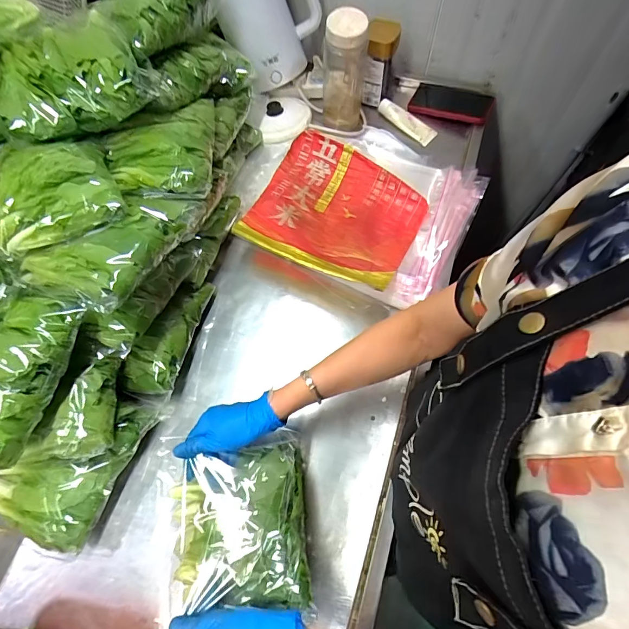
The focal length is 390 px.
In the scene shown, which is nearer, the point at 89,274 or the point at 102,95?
the point at 89,274

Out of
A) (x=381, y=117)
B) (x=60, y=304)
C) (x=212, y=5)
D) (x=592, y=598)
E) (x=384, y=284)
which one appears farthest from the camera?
(x=381, y=117)

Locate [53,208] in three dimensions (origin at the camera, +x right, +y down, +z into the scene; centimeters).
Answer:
(-32.9, -13.4, 49.5)

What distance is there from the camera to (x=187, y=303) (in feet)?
2.066

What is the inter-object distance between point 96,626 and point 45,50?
2.457ft

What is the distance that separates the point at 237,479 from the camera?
47.3 cm

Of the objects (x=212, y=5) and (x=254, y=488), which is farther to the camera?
(x=212, y=5)

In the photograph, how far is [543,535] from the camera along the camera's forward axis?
0.213 metres

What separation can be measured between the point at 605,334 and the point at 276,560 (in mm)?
396

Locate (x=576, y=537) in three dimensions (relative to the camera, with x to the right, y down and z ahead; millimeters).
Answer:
(133, 113, 199)

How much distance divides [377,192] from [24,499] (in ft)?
2.313

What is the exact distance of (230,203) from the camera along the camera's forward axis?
2.382 ft

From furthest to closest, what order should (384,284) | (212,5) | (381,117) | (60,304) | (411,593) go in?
(381,117) > (212,5) > (384,284) > (60,304) > (411,593)

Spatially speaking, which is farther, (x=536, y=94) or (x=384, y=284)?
(x=536, y=94)

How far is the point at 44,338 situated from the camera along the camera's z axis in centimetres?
45.8

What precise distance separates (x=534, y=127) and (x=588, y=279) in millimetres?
883

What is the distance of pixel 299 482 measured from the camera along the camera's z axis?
500 millimetres

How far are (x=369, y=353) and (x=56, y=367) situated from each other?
0.378 metres

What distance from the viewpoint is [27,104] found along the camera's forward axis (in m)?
0.498

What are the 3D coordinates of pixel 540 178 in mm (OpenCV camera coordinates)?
(638, -384, 1107)

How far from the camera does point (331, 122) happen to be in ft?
2.824

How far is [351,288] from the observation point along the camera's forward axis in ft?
2.200

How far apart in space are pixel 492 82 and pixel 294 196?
21.53 inches
